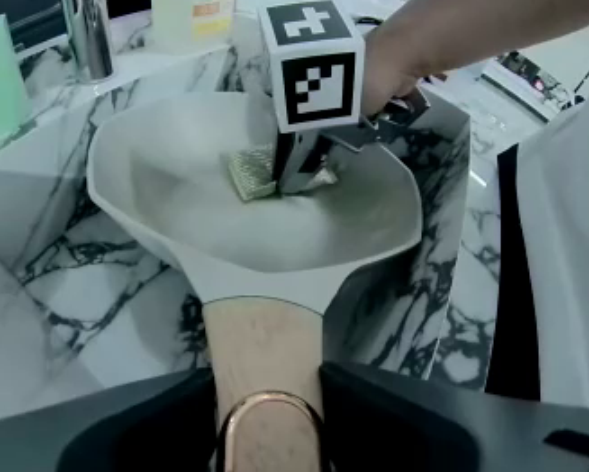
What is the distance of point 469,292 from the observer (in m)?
0.12

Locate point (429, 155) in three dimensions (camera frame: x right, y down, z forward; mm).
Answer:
(172, -100, 327)

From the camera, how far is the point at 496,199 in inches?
7.06

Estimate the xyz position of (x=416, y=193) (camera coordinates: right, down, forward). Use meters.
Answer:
(0.118, -0.040, 0.255)

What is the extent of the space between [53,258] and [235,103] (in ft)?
0.98

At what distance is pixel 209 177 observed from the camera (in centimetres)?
33.4

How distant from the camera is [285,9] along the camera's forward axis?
0.17m

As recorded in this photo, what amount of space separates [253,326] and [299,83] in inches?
6.31

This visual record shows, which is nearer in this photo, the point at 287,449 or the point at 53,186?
the point at 287,449

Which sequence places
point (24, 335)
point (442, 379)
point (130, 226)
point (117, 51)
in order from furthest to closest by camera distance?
point (117, 51) > point (24, 335) > point (130, 226) > point (442, 379)

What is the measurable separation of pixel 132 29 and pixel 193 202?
246 mm

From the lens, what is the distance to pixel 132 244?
0.27 m

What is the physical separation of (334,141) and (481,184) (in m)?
0.12

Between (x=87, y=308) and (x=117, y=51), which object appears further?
(x=117, y=51)

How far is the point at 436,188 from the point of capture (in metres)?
0.25

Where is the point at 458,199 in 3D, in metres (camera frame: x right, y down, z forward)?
(0.115, -0.026, 0.180)

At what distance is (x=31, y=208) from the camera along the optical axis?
20.0cm

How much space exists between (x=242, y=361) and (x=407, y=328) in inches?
3.55

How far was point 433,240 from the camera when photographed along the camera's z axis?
184 mm

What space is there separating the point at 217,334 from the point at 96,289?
0.712ft

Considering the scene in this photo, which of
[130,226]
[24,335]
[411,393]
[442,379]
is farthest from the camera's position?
[24,335]

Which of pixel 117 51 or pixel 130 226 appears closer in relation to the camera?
pixel 130 226

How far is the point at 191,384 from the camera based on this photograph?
0.07 meters
